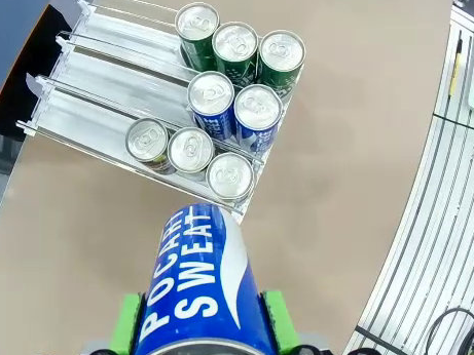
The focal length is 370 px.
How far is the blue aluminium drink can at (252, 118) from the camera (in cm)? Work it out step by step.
True span ~ 4.5 cm
Edge pixels: (237, 118), (279, 118)
Span in the image = 279 - 237 = 42 px
Distance = focal length * true span / span in the image = 370 * 4.5 / 42 = 39.6 cm
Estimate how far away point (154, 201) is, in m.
0.534
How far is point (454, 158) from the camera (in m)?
0.614
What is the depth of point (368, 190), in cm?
50.4
